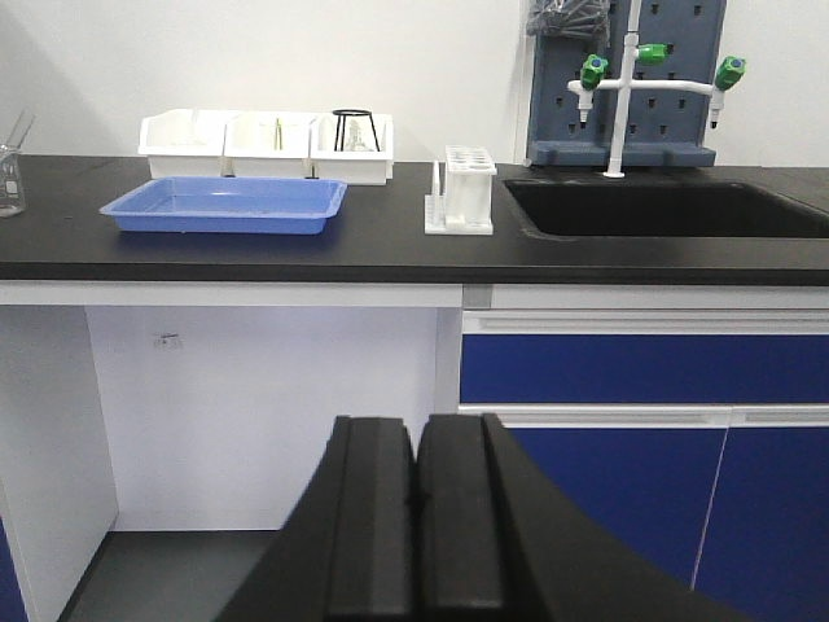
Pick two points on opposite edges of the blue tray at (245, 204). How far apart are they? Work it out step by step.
Physical size ~ 33.1 cm
Opposite edges: (110, 202), (338, 207)
Apparent size = sqrt((338 - 110)**2 + (207 - 202)**2) = 228 px
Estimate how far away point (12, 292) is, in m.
0.804
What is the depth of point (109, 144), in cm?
146.2
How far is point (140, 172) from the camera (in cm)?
128.1
